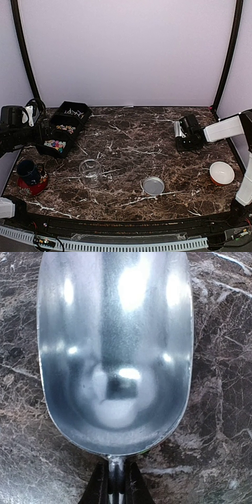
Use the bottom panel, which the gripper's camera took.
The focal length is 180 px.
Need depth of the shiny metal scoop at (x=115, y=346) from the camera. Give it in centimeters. About 9.8cm.
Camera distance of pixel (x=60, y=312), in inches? About 3.9in.
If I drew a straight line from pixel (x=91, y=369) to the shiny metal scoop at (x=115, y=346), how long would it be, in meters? About 0.018m.
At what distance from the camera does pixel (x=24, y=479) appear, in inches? About 3.6in.
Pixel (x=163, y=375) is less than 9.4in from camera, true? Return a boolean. True
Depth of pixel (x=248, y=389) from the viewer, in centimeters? About 10.9cm.
